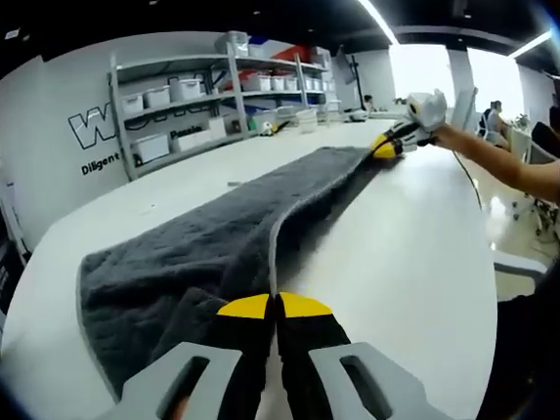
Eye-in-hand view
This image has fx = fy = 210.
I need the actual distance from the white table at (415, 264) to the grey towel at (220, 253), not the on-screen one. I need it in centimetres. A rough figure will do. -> That's roughly 20 cm.
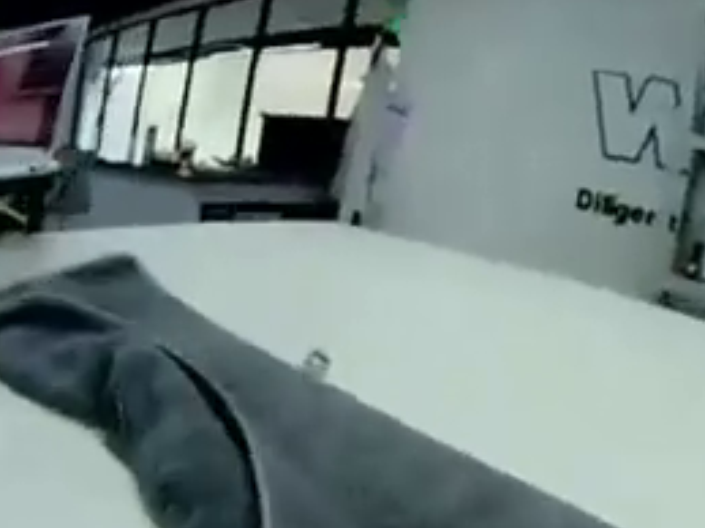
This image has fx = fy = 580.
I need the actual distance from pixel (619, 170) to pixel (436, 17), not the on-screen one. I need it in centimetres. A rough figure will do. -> That's roughly 136 cm.
